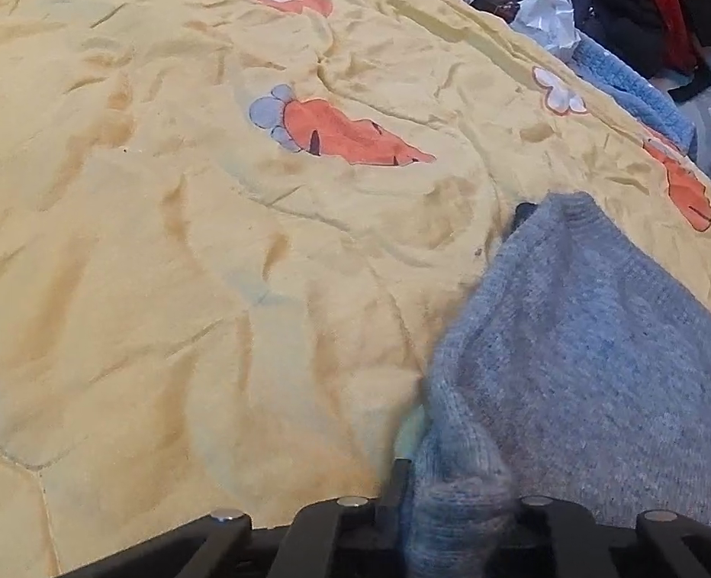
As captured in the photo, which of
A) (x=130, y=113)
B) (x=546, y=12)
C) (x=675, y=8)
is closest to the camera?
(x=130, y=113)

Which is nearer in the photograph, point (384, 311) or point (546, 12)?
point (384, 311)

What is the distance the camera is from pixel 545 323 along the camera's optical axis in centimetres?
21.5

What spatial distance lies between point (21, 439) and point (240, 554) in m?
0.07

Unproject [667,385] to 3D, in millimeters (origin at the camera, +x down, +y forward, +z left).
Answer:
(39, 212, -130)

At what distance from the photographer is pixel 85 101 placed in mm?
214

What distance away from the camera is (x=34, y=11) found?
0.25 m

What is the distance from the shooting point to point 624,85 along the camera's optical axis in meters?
0.80

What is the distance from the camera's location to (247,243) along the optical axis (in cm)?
19.5

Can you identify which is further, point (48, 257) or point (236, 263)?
point (236, 263)

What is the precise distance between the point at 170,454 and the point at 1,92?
6.86 inches

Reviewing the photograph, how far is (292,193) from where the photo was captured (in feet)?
0.74

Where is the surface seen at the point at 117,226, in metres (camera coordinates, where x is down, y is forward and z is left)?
(-0.022, 0.177, 0.079)

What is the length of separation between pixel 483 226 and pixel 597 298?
0.06 metres

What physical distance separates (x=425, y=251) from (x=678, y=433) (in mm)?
126

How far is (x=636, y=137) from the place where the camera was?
0.52 meters

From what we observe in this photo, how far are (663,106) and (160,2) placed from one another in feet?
2.56

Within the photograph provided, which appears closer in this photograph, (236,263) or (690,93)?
(236,263)

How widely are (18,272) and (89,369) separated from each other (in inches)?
1.64

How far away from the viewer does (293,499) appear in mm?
139

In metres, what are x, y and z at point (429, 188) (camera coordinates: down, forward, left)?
(-0.047, 0.266, -0.034)

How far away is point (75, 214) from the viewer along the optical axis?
0.17m

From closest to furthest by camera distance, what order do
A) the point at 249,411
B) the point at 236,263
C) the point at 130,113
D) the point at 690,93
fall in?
the point at 249,411 < the point at 236,263 < the point at 130,113 < the point at 690,93
